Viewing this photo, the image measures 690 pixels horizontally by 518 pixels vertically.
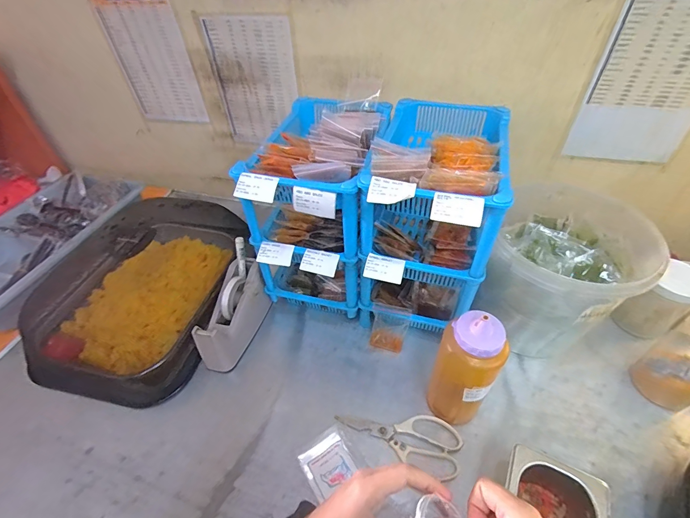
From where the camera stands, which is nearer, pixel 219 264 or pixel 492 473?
pixel 492 473

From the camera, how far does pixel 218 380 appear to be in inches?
25.01

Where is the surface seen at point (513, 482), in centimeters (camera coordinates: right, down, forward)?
(20.9, 27.8, 42.5)

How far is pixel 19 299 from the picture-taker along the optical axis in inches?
28.20

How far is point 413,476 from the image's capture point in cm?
29.0

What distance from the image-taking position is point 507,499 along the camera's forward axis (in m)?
0.26

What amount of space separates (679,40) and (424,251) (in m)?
0.57

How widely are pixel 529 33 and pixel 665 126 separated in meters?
0.35

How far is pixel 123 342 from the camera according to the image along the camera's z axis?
634 mm

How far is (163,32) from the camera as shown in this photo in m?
0.81

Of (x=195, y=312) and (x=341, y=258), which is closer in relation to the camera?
(x=341, y=258)

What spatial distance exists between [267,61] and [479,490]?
2.833 feet

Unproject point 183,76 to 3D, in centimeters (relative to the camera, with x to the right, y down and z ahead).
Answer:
(-41.9, -47.2, 88.8)

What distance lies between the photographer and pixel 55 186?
102.8 cm

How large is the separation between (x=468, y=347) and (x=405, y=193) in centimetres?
20.9

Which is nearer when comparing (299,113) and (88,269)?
(299,113)

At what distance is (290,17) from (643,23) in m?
0.65

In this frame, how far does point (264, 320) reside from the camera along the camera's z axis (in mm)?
719

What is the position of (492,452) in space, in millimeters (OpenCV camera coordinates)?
(231, 303, 537)

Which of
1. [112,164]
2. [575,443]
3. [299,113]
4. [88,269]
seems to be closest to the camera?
[575,443]

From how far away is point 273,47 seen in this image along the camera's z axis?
0.76 m

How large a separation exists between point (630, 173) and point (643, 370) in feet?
1.47

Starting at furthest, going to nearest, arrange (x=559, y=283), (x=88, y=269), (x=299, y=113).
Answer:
(x=88, y=269)
(x=299, y=113)
(x=559, y=283)
